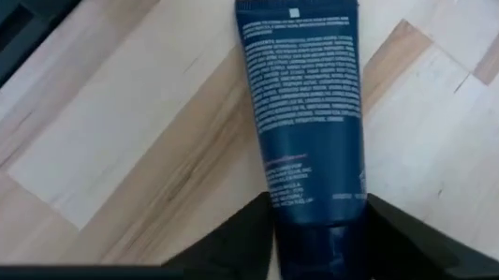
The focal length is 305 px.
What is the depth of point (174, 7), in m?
0.105
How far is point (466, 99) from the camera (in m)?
0.111
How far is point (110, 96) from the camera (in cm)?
10.2
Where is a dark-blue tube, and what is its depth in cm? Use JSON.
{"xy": [302, 124], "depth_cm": 8.8}
